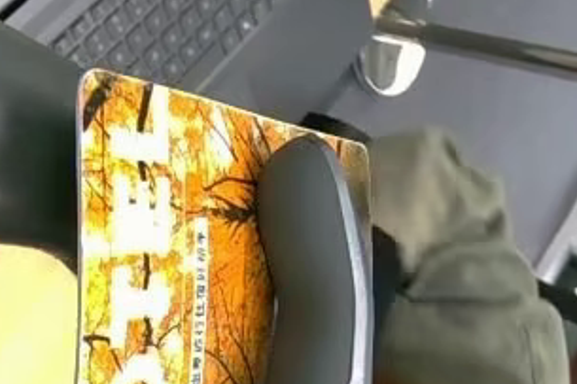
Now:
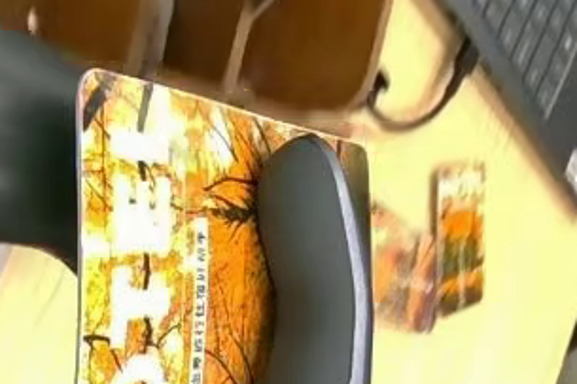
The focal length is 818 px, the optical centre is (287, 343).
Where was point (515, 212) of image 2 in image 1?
[31, 297]
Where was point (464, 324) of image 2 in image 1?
out of view
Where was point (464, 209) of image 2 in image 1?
out of view
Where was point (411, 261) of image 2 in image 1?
out of view
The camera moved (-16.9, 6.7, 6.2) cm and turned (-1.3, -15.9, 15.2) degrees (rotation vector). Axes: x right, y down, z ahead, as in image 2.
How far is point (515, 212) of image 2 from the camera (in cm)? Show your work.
Same point in image 1: (31, 297)
Lens distortion: small
With the camera's turn undone = (31, 297) rotated by (1.3, 15.9, -15.2) degrees = (258, 317)
Disparity in x = 258 - 515 = -257 px
Pixels from centre = 258 - 287 = -29 px
Depth = (focal length * move right - pixels from centre * move ahead) / disparity = (818 * (-16.9) - (-29) * 6.2) / (-257) = (-13824.2 - (-179.8)) / (-257) = -13644.4 / (-257) = 53.1 cm
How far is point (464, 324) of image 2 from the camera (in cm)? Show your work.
Same point in image 1: out of view, so can't triangulate
Estimated depth ≈ 51.3 cm
